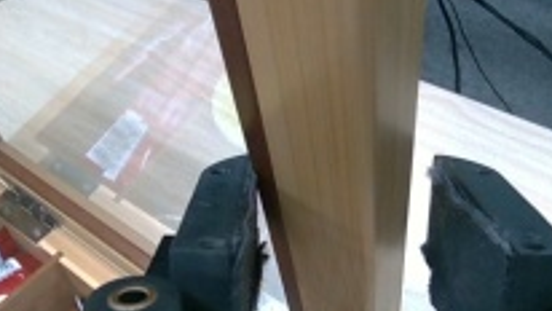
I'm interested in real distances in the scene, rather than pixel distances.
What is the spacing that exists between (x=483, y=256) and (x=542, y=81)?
56.99 inches

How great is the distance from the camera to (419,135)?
15.55 inches

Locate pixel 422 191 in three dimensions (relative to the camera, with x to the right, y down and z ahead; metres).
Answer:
(0.091, 0.022, 0.358)

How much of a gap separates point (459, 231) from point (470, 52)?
58.74 inches

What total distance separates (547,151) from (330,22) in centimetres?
35.7

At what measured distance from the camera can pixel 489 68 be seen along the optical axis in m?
1.421

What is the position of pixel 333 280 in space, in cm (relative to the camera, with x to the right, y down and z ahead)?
(1.0, 2.2, 10.3)

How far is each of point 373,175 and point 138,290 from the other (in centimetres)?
3.3

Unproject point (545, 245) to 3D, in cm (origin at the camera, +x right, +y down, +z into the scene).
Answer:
(3.2, 1.1, 6.9)

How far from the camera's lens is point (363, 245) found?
9.0 centimetres

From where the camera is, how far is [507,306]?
0.230ft

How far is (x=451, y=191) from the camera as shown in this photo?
8.6 centimetres

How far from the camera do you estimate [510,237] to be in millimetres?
71

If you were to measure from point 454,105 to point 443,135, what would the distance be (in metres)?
0.032

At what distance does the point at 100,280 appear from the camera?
24.0 centimetres

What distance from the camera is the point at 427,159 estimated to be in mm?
378

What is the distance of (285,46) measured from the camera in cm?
6.9
